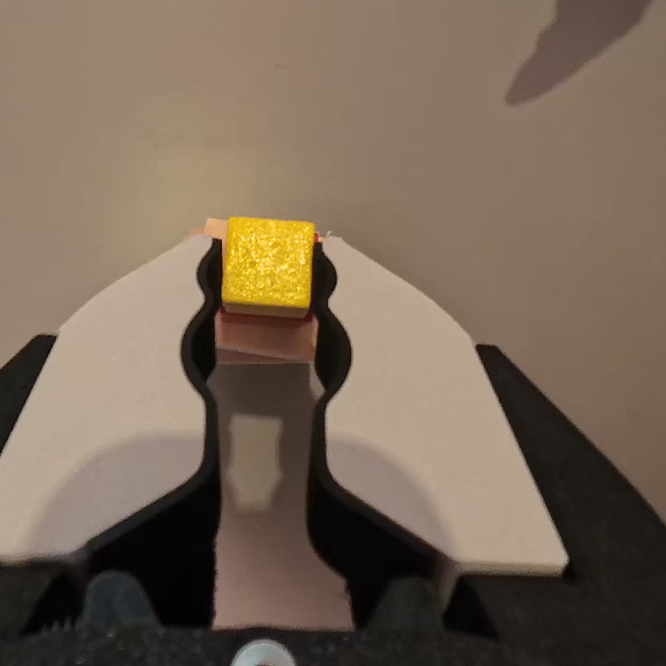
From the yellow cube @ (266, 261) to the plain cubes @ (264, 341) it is three centimetres.
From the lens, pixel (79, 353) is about nine centimetres away.
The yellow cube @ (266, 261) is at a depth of thirteen centimetres.
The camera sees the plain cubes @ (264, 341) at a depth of fifteen centimetres.
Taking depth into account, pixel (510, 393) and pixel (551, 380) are twenty-one centimetres apart.
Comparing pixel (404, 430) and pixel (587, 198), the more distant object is pixel (587, 198).
